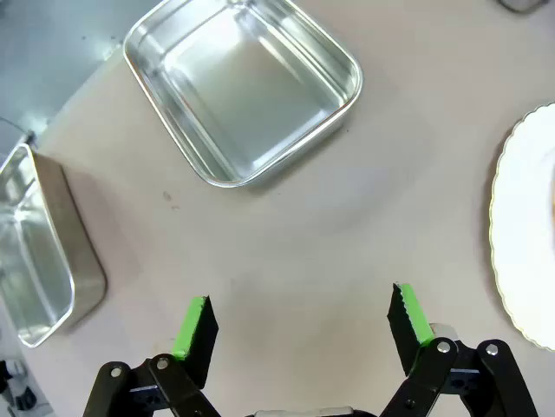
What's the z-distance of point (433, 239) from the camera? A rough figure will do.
22 centimetres
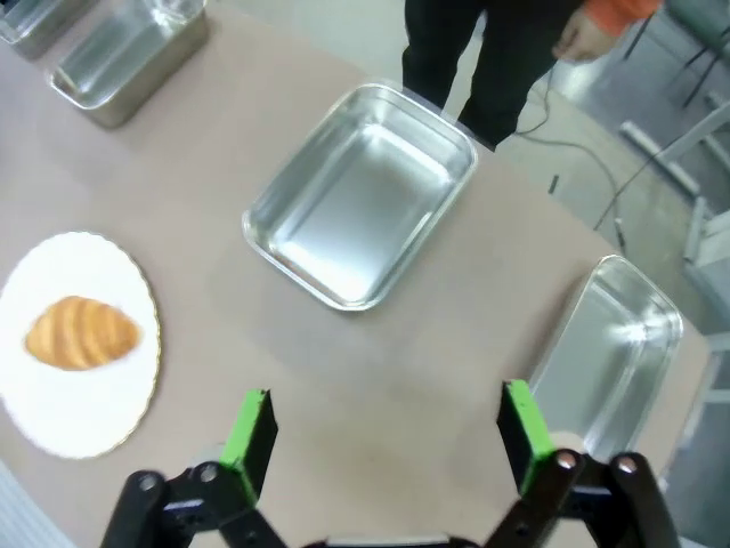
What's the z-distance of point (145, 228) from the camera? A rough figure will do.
36 centimetres
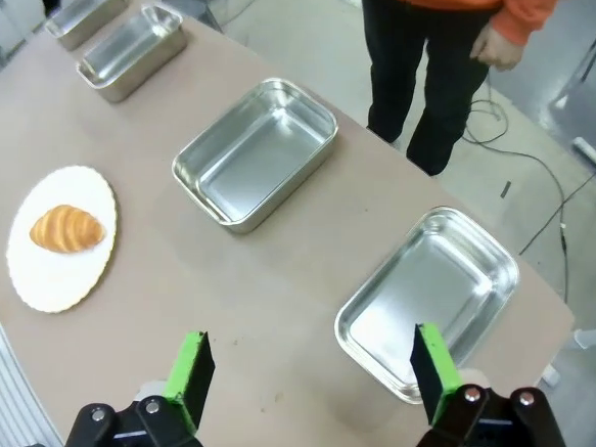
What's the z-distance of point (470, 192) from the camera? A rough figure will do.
132 centimetres
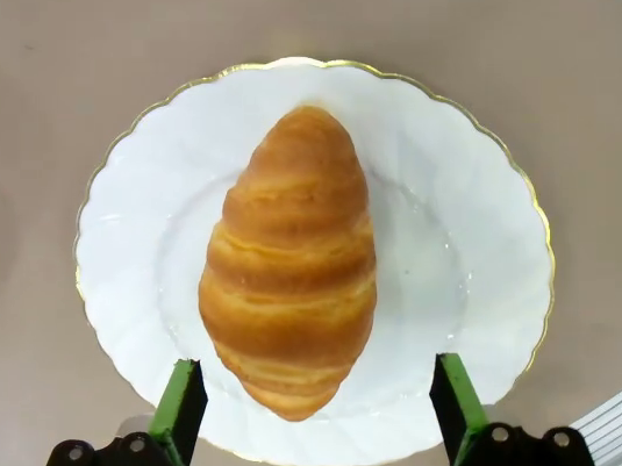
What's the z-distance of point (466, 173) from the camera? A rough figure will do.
15 centimetres
